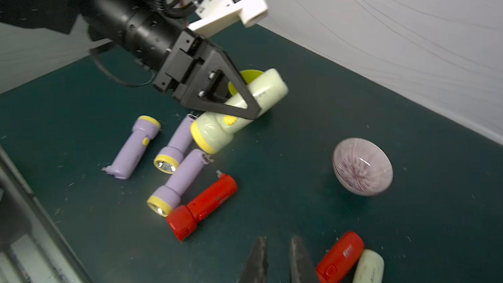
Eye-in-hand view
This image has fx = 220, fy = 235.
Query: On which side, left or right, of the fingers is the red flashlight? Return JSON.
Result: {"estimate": "right"}
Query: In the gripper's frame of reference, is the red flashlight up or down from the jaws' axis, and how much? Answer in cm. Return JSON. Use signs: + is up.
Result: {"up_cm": -24.4}
